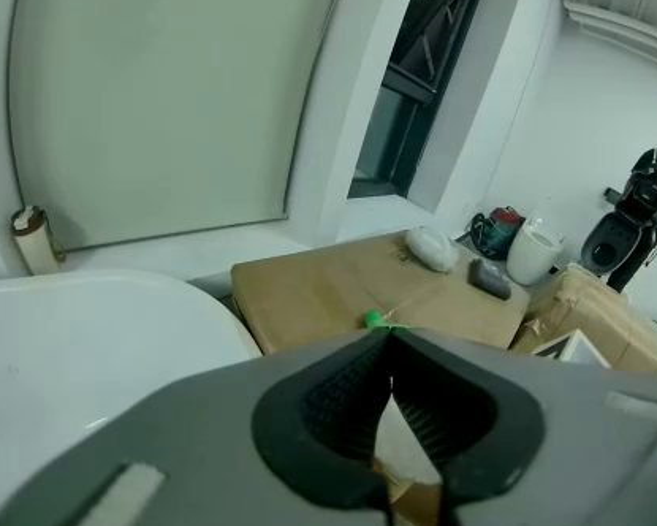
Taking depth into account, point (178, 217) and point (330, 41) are 26.5 inches apart.
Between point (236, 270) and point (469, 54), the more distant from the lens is point (469, 54).
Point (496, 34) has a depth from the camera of 25.4 inches.
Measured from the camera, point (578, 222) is 59.8 inches away.
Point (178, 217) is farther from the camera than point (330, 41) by 6.8 inches.
